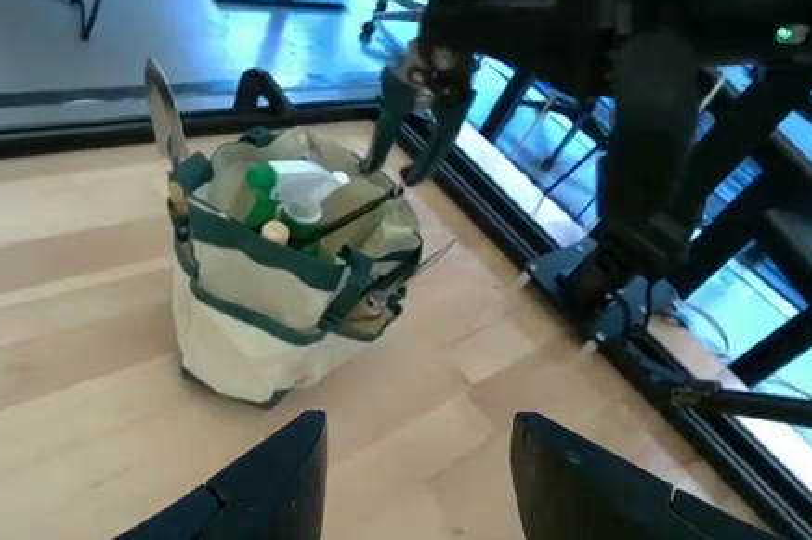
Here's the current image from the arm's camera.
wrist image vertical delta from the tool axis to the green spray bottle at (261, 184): up: 1.4 cm
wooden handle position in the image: (275, 232)
